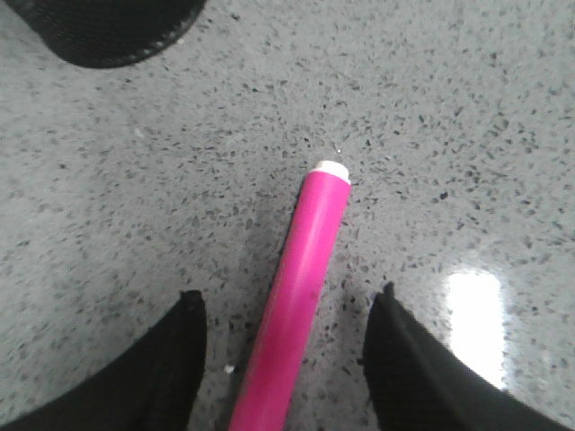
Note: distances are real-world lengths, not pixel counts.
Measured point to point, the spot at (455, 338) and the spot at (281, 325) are 6 cm apart.
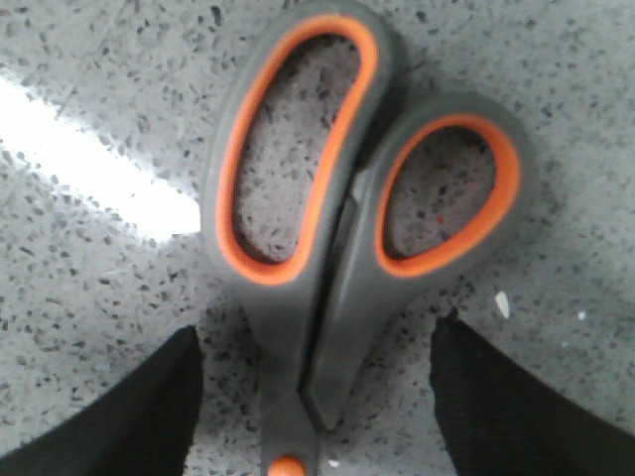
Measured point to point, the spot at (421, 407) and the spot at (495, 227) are 6 cm apart.
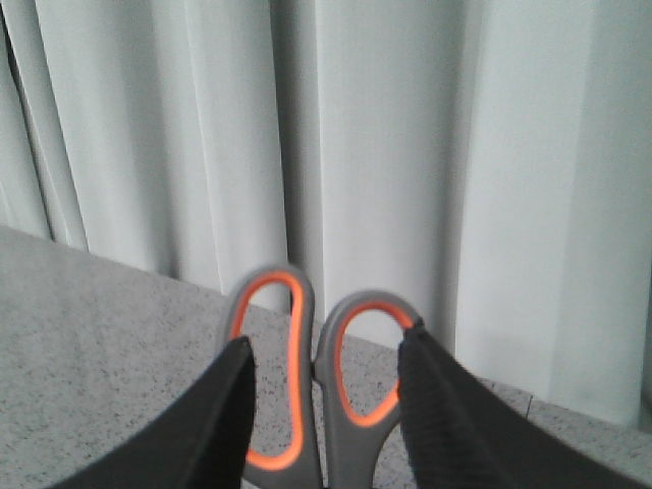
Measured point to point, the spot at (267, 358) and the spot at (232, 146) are 18 cm apart.
